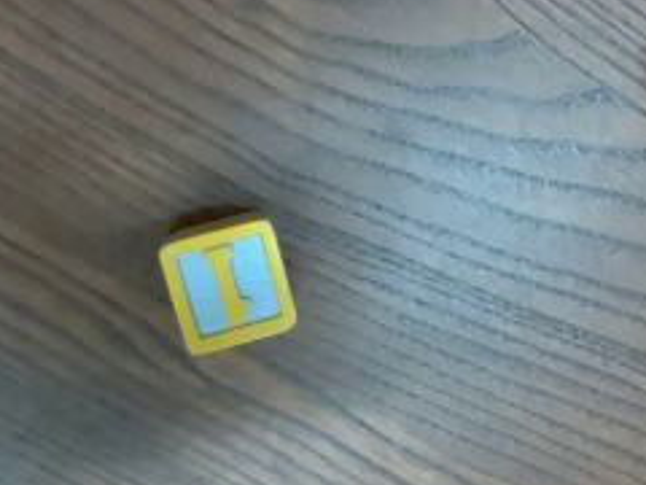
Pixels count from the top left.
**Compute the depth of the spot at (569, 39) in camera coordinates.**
Around 25.9 centimetres.

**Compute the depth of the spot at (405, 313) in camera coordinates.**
Around 26.3 centimetres.

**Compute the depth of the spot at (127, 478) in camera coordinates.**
Around 26.1 centimetres.

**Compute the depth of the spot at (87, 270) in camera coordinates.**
Around 25.3 centimetres.

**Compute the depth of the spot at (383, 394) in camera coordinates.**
Around 26.5 centimetres.

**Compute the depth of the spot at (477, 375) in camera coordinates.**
Around 26.8 centimetres.

